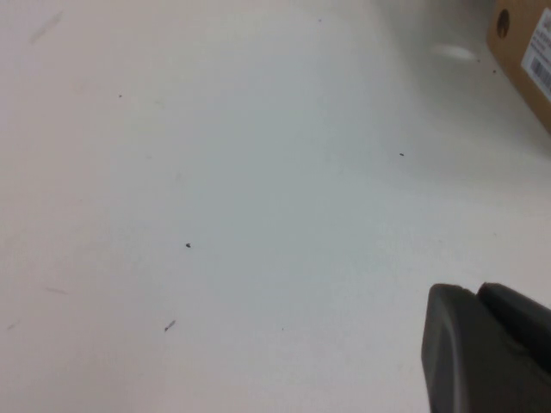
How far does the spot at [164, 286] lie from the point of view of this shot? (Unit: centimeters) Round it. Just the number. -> 26
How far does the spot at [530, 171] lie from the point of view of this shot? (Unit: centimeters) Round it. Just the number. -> 36
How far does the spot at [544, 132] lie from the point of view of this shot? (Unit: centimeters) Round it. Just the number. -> 40
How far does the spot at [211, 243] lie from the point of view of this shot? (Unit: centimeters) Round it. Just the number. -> 28
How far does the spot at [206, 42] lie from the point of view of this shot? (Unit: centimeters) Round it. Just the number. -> 45
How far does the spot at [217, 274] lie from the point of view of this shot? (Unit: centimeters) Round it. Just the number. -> 26
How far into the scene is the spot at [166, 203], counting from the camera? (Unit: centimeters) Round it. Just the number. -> 30
